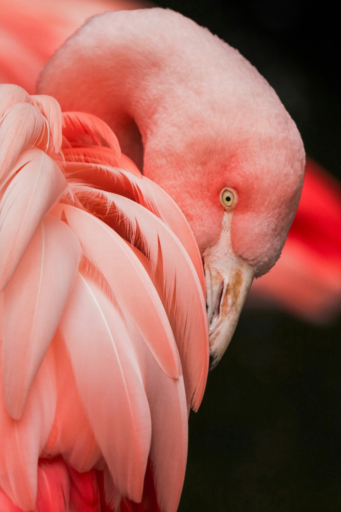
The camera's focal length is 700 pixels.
Prompt: Given the pale pink feather at (109, 383) and pixel (290, 197), return the one farther from the camera.
Response: pixel (290, 197)

Prompt: Depth estimate for pixel (172, 20), please. In cm, please.
Response: 48.7 cm

Prompt: Checking: how far is pixel (146, 93) from my camera right now? In cm, please.
Response: 49.5 cm

